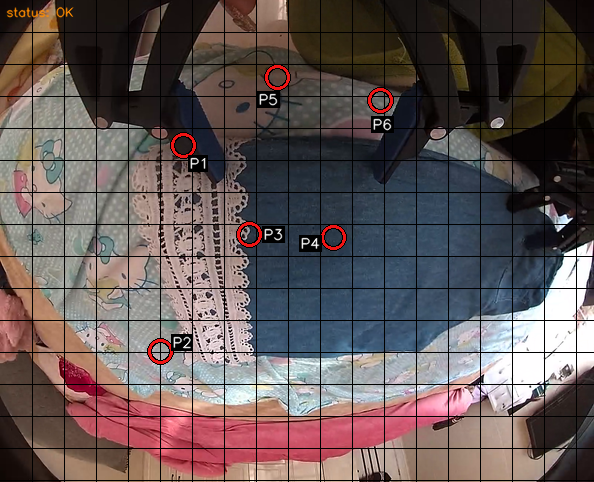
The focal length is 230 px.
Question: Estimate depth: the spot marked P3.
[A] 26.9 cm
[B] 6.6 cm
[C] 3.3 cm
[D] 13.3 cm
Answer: D

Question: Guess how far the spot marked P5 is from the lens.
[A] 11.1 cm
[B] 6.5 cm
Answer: A

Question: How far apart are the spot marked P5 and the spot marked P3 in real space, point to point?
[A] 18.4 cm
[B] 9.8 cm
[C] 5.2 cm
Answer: B

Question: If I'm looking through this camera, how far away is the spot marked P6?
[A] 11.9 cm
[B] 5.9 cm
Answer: A

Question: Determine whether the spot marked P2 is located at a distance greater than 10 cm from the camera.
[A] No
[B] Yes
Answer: B

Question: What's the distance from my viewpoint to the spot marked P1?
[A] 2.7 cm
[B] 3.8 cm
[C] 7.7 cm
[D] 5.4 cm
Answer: C

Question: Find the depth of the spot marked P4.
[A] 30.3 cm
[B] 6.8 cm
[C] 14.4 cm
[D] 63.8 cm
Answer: C

